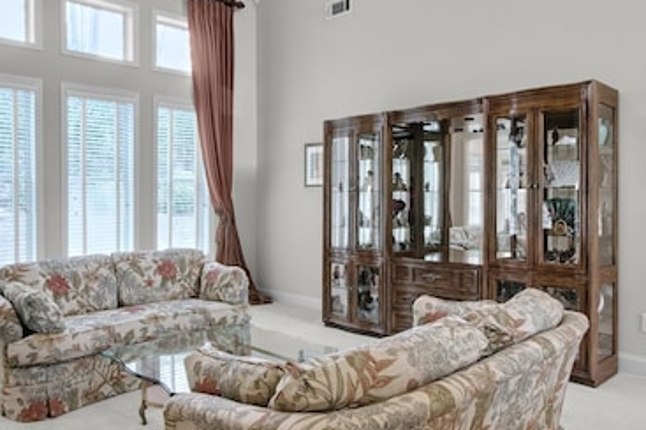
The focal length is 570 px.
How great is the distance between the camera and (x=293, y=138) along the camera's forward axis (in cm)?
668

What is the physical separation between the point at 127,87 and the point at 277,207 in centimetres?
211

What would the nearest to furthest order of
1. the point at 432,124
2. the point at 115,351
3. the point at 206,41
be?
the point at 115,351, the point at 432,124, the point at 206,41

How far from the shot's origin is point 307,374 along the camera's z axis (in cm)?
148

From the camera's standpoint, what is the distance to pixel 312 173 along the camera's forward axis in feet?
21.1

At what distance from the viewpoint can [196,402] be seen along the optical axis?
64.1 inches

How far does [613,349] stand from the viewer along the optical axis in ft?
13.3

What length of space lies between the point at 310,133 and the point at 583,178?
3.32 meters

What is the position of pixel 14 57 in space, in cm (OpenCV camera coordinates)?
(-275, -140, 521)

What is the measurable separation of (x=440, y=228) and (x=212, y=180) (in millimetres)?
2745

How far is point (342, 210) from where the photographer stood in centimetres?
552

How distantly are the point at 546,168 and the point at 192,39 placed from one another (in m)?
4.14

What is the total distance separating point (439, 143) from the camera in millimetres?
5052

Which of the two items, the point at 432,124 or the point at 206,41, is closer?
the point at 432,124

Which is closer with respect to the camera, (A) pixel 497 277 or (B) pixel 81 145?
(A) pixel 497 277

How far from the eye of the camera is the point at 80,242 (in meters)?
5.63

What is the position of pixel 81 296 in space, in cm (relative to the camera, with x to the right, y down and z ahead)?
(-177, 60, 424)

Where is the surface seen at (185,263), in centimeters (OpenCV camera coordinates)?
(-116, 41, 488)

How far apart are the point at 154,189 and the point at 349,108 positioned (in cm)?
224

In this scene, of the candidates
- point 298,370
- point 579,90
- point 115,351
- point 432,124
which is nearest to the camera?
point 298,370

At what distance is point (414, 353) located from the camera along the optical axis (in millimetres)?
1623

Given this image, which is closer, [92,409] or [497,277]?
[92,409]

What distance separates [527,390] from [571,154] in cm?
244
